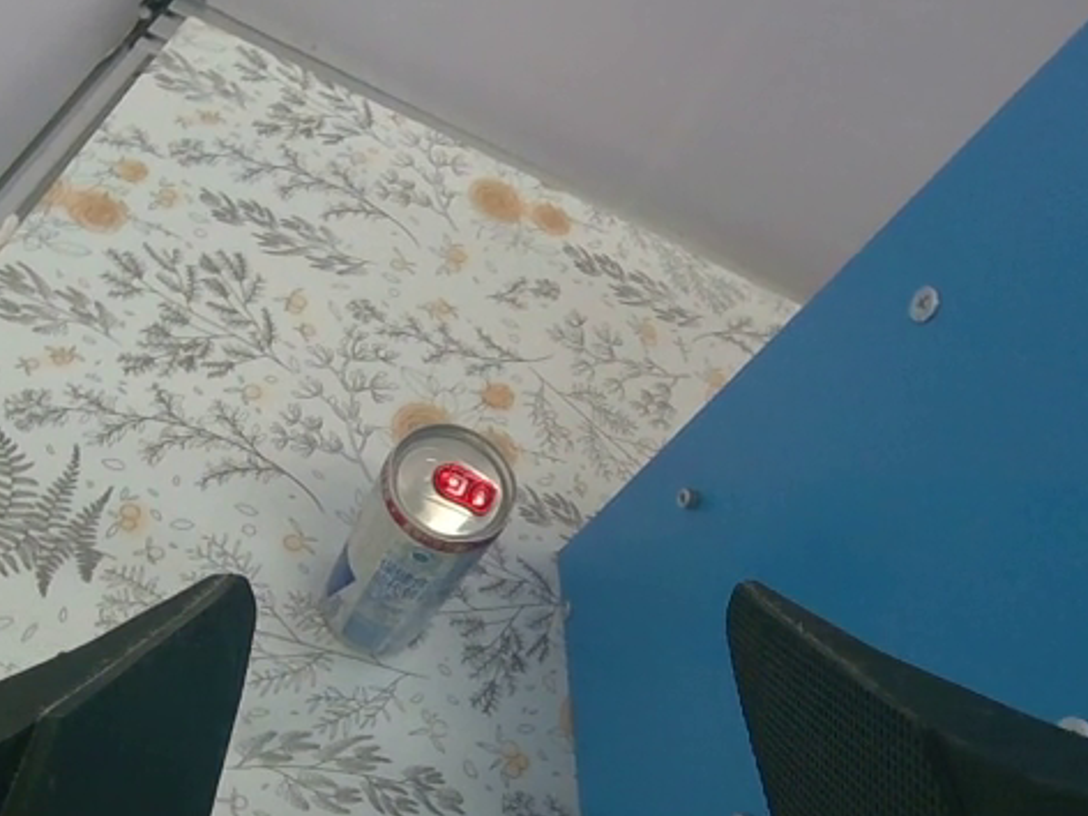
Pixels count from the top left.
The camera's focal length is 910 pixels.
Input: Let's figure out how wide the can is. Report lengths in centimeters.
Output: 4.8
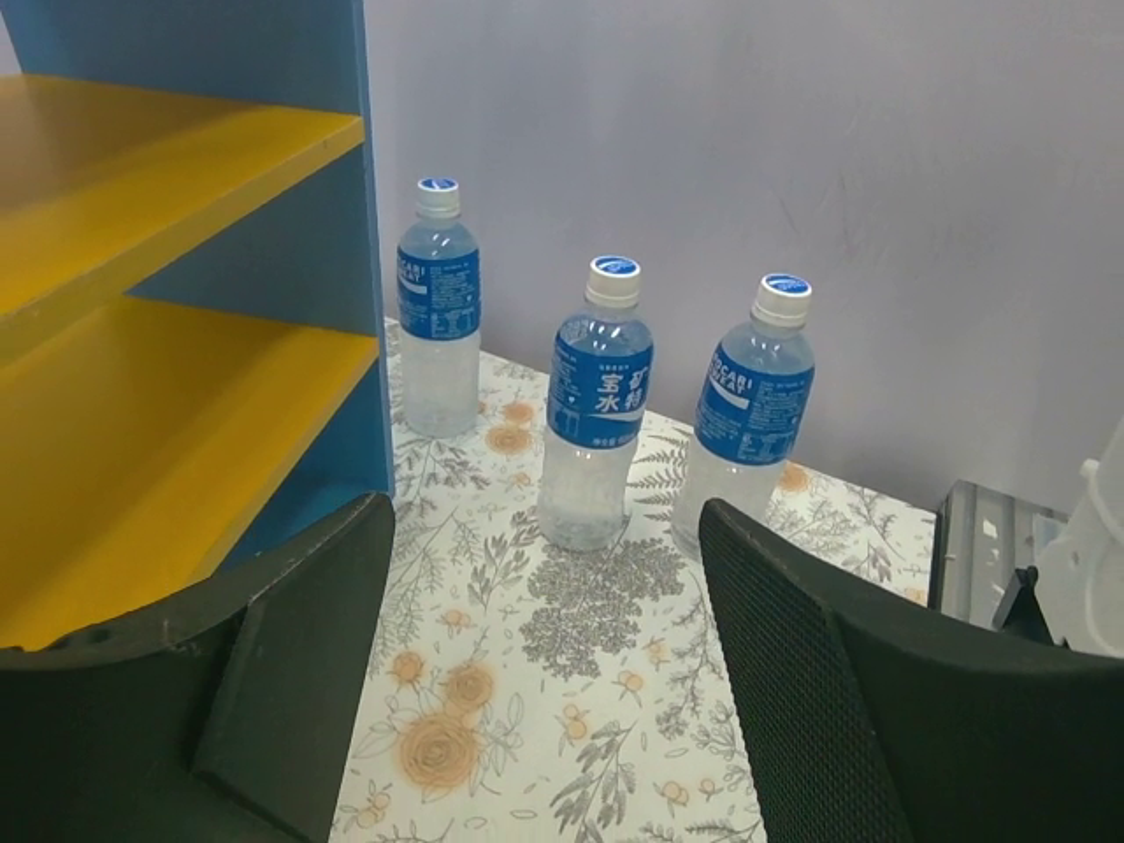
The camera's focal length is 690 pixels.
Input: Let's figure out how wide the plastic bottle seen at (x=603, y=346) is. Report lengths in centimeters.
Output: 6.1
